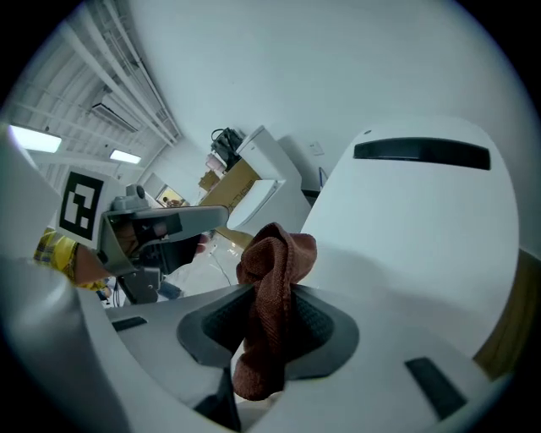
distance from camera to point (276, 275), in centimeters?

About 9.0 cm.

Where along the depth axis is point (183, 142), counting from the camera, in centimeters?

About 302.9 cm.

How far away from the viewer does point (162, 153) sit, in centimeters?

About 289.7 cm.

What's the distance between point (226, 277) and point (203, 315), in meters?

About 1.454 m.

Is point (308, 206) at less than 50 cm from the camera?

No.

